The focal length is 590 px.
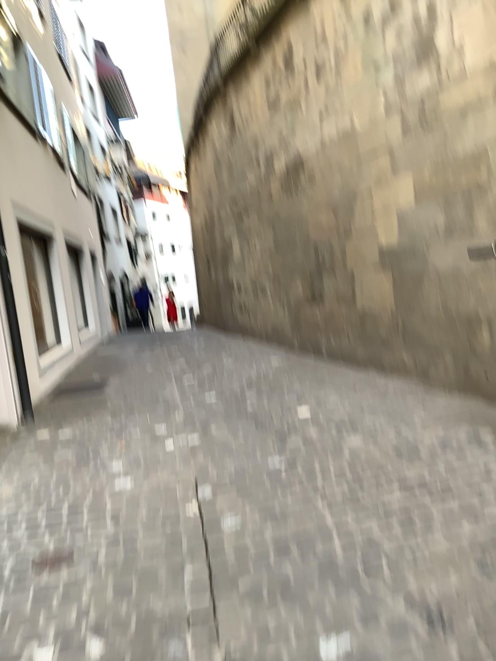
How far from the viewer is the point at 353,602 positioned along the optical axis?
90.2 inches

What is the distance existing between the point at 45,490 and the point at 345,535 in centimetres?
205

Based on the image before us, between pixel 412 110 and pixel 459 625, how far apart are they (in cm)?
393

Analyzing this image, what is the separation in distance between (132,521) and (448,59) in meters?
3.83

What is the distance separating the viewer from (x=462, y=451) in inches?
151

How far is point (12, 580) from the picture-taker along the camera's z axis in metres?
2.69

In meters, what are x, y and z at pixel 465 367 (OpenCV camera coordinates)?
(1.63, 0.28, 4.45)

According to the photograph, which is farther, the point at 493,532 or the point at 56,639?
the point at 493,532

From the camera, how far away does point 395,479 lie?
354cm

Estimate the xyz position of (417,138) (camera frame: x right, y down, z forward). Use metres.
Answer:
(1.35, -1.53, 4.71)

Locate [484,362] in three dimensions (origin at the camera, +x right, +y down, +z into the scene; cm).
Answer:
(169, 23, 424)

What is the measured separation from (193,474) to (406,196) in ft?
9.23

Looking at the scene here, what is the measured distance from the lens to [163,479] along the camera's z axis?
3971 mm

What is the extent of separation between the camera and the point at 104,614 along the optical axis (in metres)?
2.38

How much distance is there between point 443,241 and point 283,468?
2.10m

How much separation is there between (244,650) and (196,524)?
3.85 ft

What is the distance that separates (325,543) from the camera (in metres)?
2.83

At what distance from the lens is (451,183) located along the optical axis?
4.37 m

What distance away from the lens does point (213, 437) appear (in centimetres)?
482
